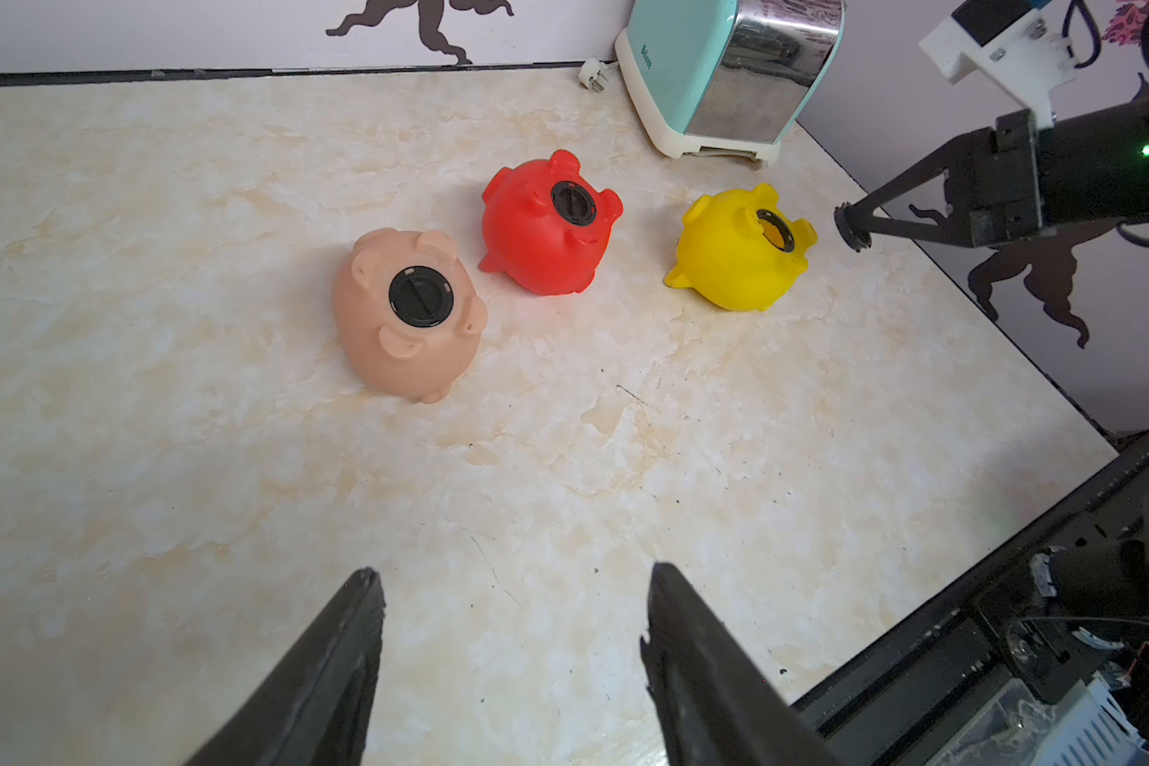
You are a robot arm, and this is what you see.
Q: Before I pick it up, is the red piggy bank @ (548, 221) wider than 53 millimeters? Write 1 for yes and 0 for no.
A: 1
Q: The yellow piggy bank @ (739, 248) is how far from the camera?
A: 422 millimeters
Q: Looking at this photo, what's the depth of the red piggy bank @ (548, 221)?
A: 382 millimeters
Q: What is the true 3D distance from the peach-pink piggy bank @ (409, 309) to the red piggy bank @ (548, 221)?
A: 139 millimeters
